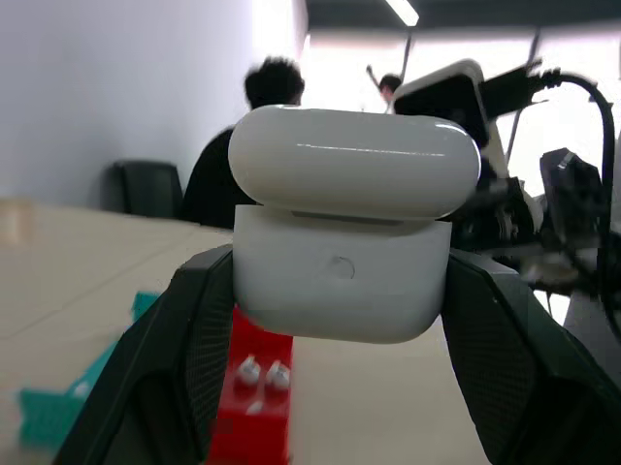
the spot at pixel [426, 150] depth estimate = 3 in.
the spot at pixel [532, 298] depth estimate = 3 in.
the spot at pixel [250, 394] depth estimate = 10 in.
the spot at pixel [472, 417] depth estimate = 3 in.
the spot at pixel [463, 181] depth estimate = 3 in.
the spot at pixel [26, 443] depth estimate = 9 in.
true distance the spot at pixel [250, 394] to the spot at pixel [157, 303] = 9 in.
